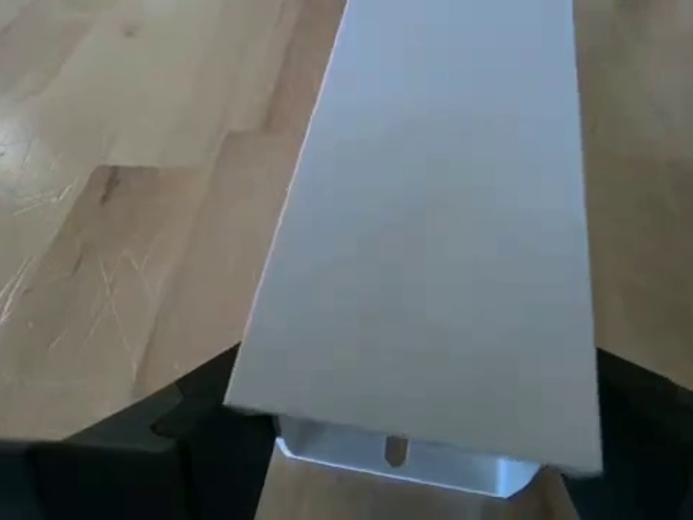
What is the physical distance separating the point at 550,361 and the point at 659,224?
0.373 feet

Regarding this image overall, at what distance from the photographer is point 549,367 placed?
0.067 metres

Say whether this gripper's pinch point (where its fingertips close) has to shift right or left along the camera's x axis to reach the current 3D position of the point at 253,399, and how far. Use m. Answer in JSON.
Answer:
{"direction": "left", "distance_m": 0.027}

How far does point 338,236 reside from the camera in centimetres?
8.1

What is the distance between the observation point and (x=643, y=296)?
13.5 centimetres

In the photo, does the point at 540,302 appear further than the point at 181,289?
No

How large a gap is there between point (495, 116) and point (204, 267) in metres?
0.098

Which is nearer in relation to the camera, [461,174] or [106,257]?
[461,174]

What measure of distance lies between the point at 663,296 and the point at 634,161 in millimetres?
59

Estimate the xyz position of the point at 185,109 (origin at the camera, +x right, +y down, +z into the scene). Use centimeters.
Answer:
(-6.6, -6.2, 19.5)

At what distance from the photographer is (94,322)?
138mm

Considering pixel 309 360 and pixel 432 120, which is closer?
pixel 309 360

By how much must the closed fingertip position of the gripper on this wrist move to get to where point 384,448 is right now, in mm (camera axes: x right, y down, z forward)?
(-4, 24, 0)

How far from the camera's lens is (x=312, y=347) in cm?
7.1

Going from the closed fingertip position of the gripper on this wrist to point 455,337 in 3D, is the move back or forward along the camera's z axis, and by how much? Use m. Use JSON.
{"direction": "back", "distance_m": 0.039}

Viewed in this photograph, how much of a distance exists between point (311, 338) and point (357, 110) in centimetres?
4.9

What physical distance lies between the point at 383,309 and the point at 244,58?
18.2 cm

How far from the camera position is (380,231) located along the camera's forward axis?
8.0cm

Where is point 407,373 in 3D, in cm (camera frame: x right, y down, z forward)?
(0.9, 1.7, 6.8)

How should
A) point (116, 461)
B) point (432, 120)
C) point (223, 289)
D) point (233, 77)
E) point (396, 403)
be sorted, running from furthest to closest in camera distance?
1. point (233, 77)
2. point (223, 289)
3. point (432, 120)
4. point (396, 403)
5. point (116, 461)

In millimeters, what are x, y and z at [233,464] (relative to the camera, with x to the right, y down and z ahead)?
(-18, 32, 74)

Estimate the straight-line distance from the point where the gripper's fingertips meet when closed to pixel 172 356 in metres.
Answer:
0.066

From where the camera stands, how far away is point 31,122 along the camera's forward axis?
19.4cm

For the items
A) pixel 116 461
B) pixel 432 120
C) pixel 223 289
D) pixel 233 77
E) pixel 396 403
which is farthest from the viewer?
pixel 233 77

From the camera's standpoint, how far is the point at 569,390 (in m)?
0.066

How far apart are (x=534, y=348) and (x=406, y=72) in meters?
0.064

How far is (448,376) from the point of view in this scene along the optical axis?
67 mm
